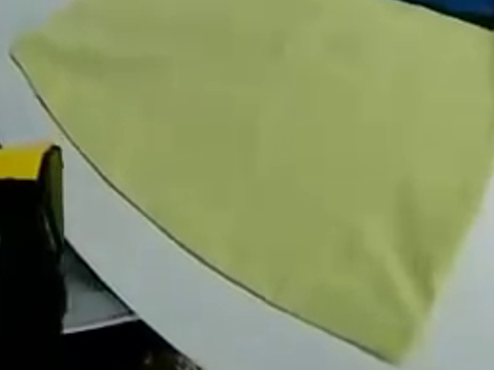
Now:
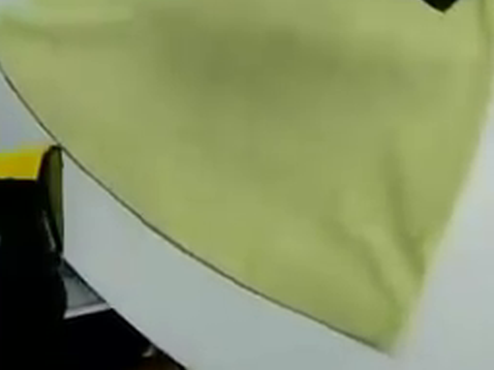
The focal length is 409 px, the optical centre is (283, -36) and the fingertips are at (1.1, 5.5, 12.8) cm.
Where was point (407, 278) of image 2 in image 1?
[417, 296]
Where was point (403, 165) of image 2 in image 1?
[415, 190]
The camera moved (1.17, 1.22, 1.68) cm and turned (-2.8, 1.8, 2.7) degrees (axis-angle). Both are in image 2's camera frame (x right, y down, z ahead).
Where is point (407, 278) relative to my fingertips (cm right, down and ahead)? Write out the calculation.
In image 1: (417, 296)
Lens distortion: too large to triangulate
Estimated depth ≈ 14.1 cm
Right of the camera ≈ 5.7 cm
Down from the camera ≈ 14.5 cm
Offset = (right, down, depth) - fingertips = (5.7, 14.5, 14.1) - (1.1, 5.5, 12.8) = (4.6, 9.0, 1.3) cm
Between the fingers? no
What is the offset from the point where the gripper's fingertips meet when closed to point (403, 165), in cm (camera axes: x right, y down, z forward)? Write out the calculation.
In image 1: (415, 190)
Lens distortion: too large to triangulate
Estimated depth ≈ 18.2 cm
Right of the camera ≈ 6.0 cm
Down from the camera ≈ 10.1 cm
Offset = (right, down, depth) - fingertips = (6.0, 10.1, 18.2) - (1.1, 5.5, 12.8) = (4.9, 4.6, 5.4) cm
Between the fingers? no
